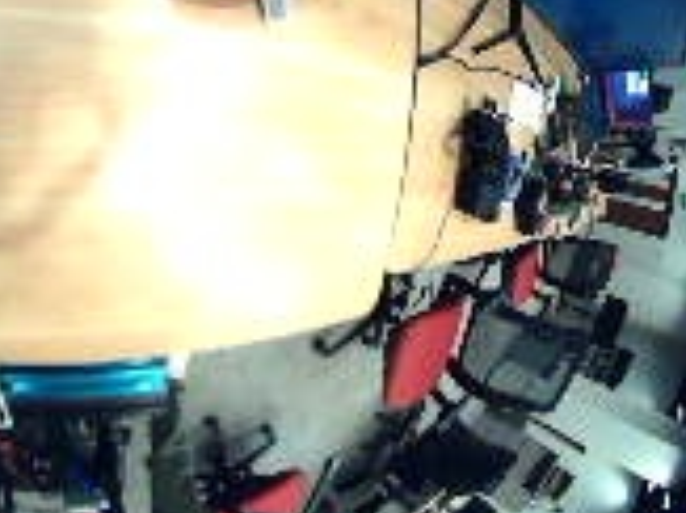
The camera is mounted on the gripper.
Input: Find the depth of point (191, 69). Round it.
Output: 0.21m
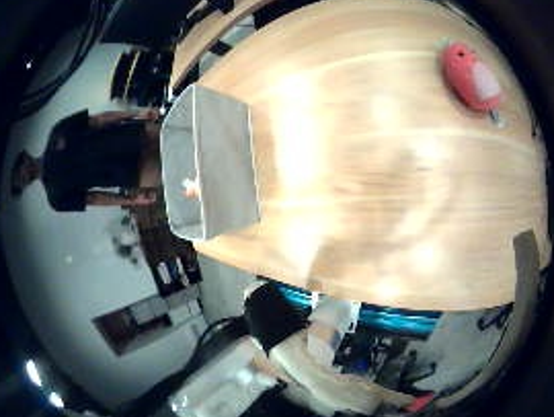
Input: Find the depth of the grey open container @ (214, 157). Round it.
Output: 0.28m
